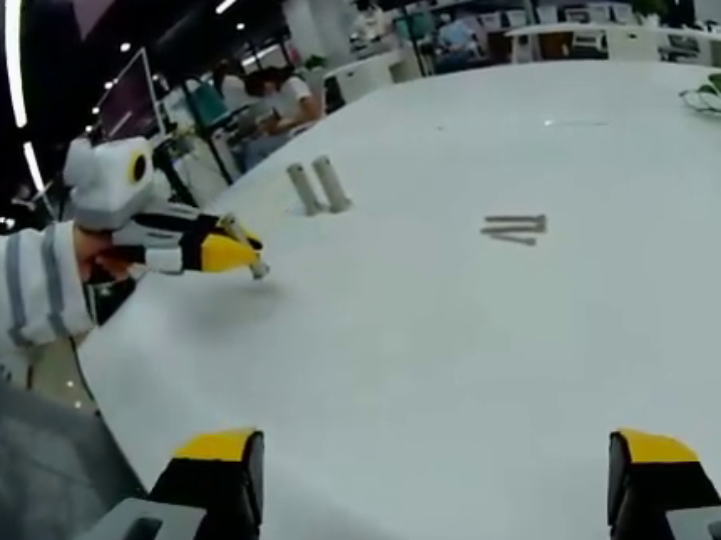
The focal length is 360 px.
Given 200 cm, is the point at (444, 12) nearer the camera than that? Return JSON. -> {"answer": false}
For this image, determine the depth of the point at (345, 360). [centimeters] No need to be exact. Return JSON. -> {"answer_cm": 23}
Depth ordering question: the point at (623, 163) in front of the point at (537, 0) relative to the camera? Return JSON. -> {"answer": true}
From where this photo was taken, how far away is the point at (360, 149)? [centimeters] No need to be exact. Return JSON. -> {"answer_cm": 58}
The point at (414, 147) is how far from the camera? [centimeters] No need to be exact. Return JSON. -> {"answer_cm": 49}
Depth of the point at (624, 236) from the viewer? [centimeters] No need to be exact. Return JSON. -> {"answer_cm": 21}
